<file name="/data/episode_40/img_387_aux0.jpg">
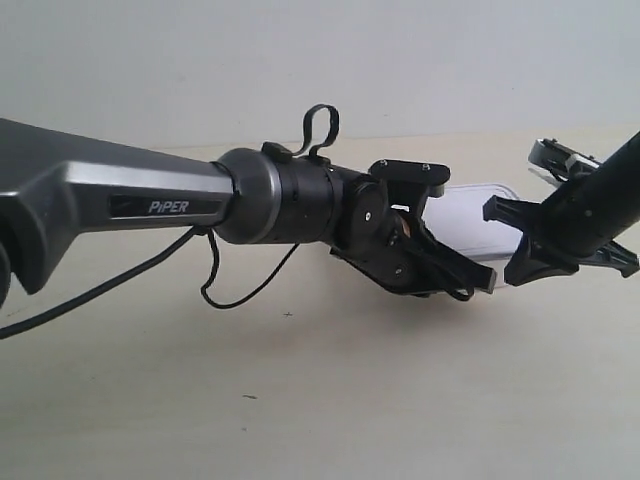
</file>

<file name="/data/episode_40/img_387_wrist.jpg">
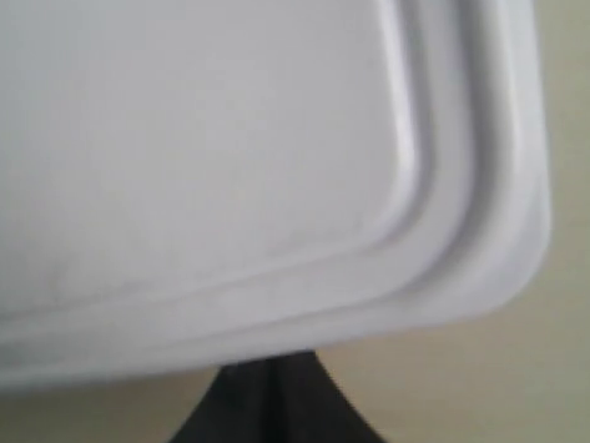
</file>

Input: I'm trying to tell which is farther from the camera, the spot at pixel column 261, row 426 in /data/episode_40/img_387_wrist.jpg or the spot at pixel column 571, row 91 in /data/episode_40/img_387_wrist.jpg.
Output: the spot at pixel column 571, row 91 in /data/episode_40/img_387_wrist.jpg
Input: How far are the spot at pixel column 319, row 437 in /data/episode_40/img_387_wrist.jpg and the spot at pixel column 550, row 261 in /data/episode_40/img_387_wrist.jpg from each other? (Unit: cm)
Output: 8.6 cm
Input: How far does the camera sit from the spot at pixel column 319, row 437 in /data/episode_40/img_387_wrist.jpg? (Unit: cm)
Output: 8.0 cm
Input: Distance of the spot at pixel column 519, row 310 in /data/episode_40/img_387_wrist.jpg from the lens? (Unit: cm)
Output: 14.9 cm
